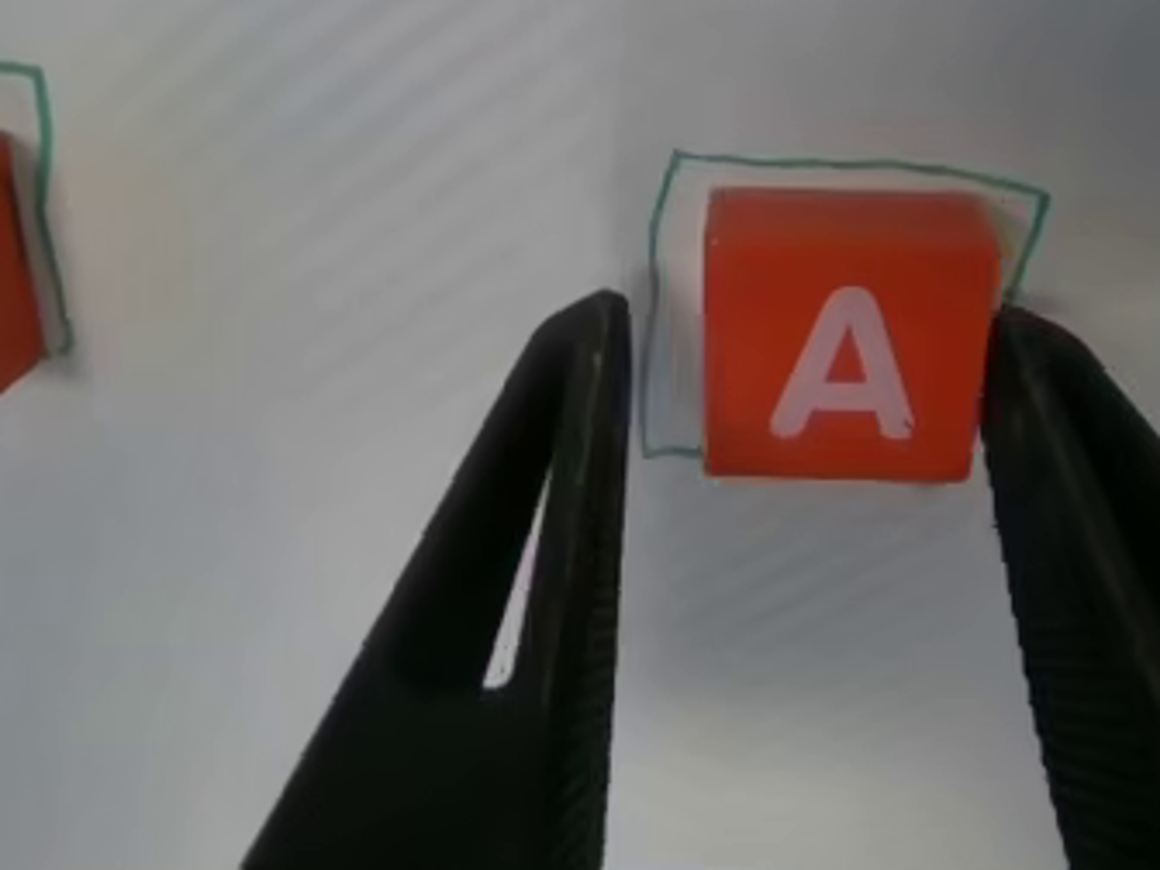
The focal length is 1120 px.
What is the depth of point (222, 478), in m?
0.144
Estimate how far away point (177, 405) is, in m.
0.139
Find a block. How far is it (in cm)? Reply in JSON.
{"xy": [851, 329], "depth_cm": 11.3}
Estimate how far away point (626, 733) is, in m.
0.162
